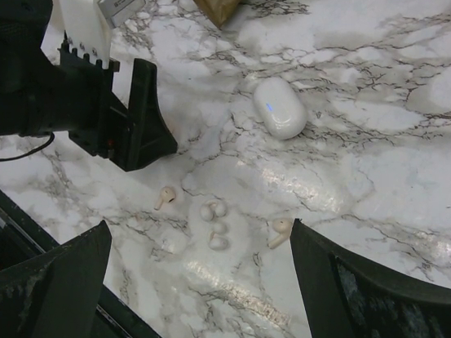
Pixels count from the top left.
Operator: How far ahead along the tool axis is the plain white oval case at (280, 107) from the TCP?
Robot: 17.3 cm
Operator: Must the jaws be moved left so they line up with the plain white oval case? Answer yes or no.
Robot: No
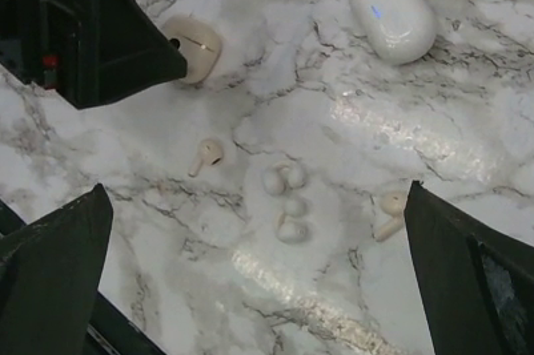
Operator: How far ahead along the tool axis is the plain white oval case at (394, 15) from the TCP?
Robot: 16.8 cm
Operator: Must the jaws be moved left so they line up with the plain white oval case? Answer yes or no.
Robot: No
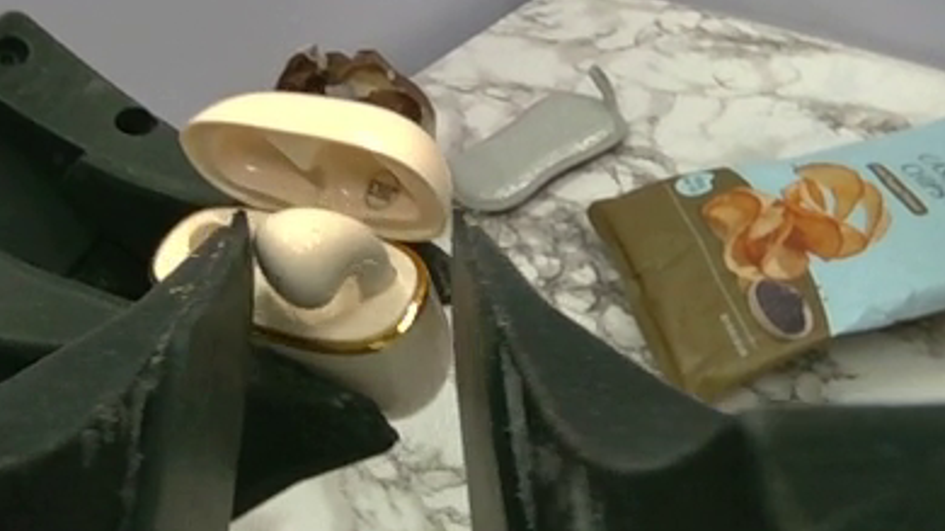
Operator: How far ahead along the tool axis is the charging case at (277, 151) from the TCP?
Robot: 2.2 cm
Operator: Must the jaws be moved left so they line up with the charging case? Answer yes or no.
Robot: Yes
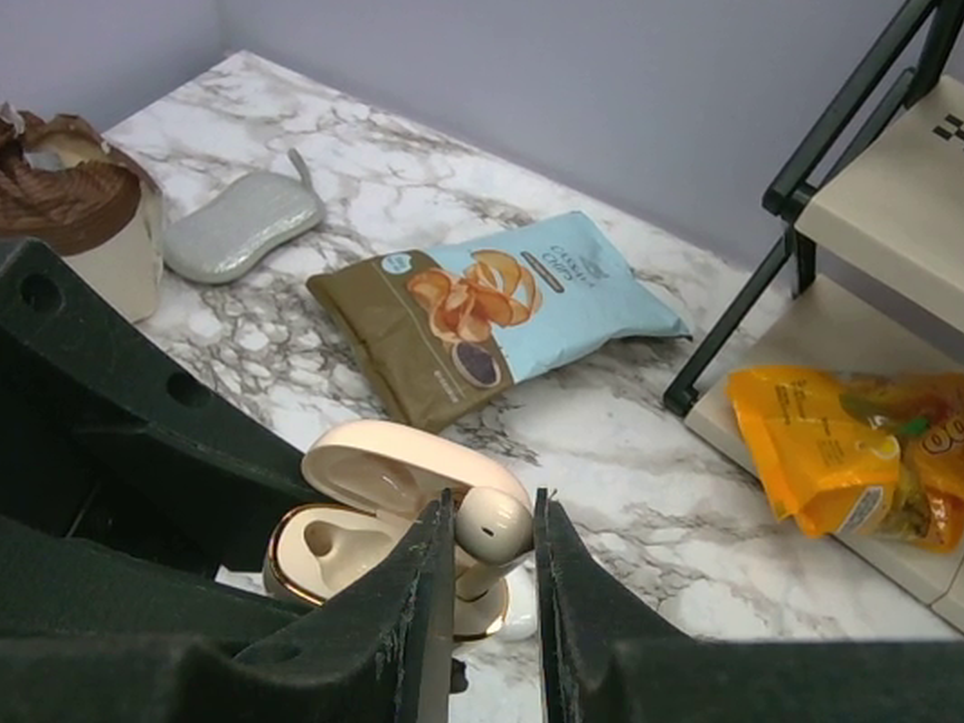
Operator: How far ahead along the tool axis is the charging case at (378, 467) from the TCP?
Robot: 1.0 cm
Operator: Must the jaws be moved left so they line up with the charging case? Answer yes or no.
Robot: Yes
